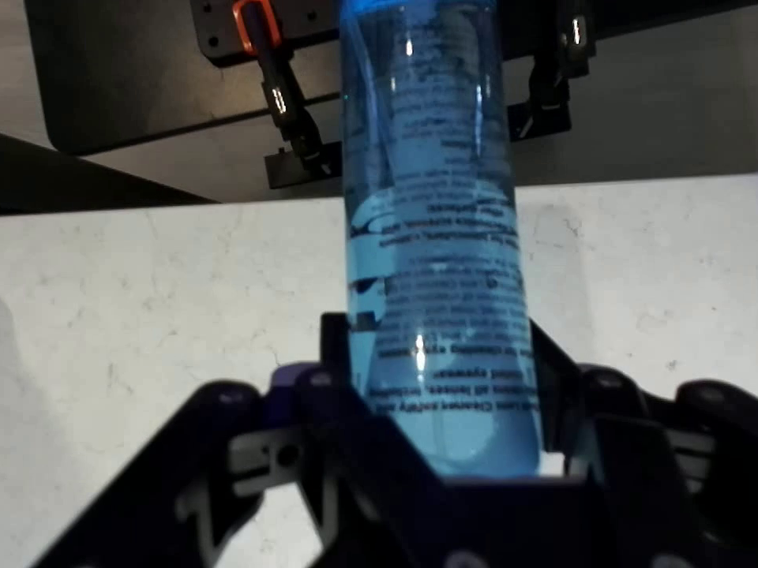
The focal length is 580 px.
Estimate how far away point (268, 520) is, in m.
0.349
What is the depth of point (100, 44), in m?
0.467
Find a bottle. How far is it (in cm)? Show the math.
Location: (437, 310)
Endpoints: (347, 245), (516, 230)
Size in pixels = √((516 - 347)² + (245 - 230)²) = 170 px
Physical size ≈ 4.2 cm
Depth = focal length · physical size / size in pixels = 580 · 4.2 / 170 = 14.3 cm
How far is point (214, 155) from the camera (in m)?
1.315
